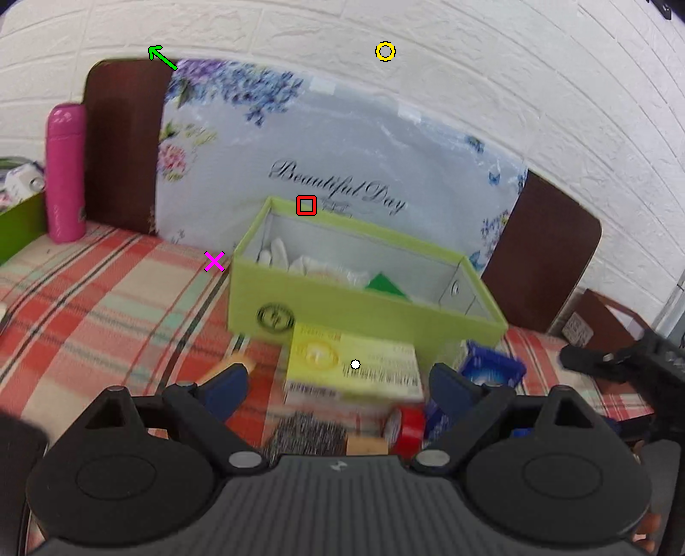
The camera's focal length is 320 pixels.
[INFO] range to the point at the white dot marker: 0.269 m
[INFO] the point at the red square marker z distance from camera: 0.394 m
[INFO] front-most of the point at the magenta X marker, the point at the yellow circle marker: the point at the yellow circle marker
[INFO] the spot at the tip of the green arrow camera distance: 0.279 m
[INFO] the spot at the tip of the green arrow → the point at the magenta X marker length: 0.325 m
